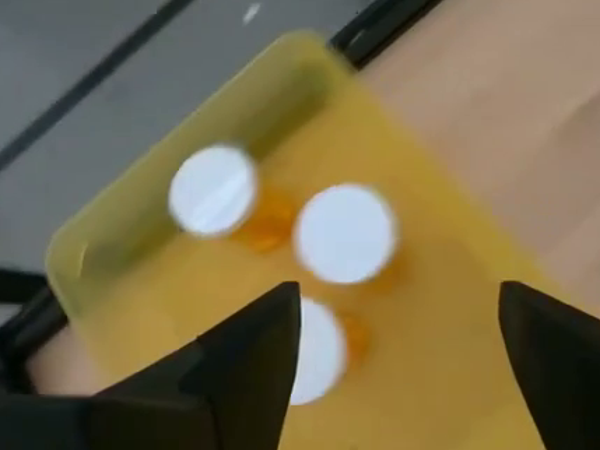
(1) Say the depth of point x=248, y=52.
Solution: Depth: 128.2 centimeters.
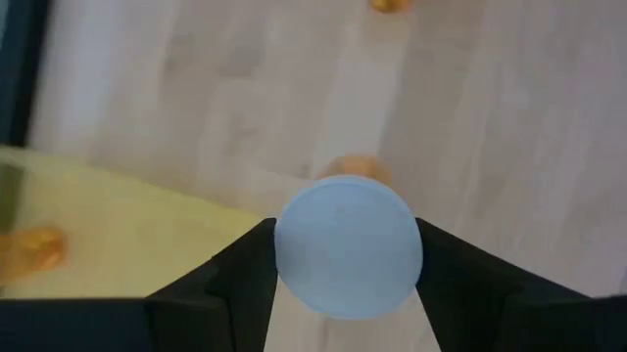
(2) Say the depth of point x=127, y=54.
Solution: Depth: 25.8 centimeters.
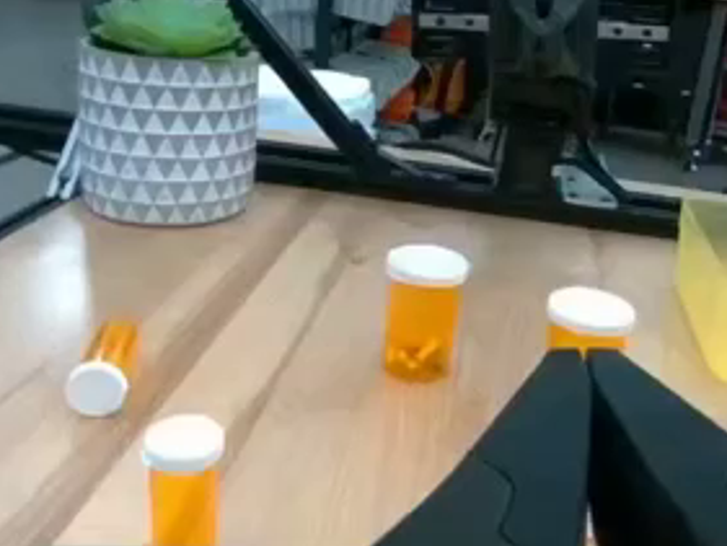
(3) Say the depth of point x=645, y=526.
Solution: Depth: 7.3 centimeters.
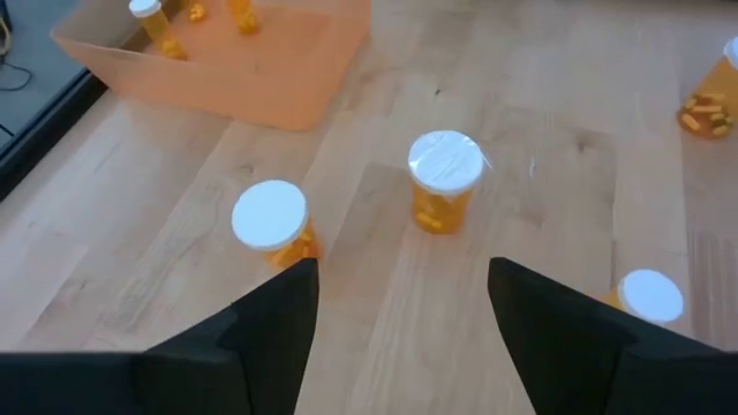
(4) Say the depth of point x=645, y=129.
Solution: Depth: 30.1 centimeters.
